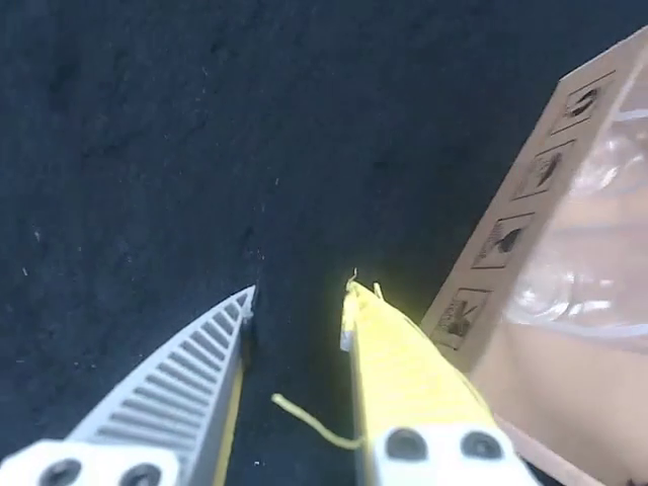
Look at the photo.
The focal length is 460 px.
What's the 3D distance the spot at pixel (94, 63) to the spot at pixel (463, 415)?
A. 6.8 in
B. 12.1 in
A
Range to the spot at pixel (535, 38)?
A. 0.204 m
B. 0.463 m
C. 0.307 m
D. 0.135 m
A
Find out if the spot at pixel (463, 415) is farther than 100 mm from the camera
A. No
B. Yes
A
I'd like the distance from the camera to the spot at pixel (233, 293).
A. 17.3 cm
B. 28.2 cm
A
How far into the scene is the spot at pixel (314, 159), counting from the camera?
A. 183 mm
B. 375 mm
A
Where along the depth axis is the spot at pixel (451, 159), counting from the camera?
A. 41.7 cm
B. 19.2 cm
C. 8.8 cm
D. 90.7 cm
B
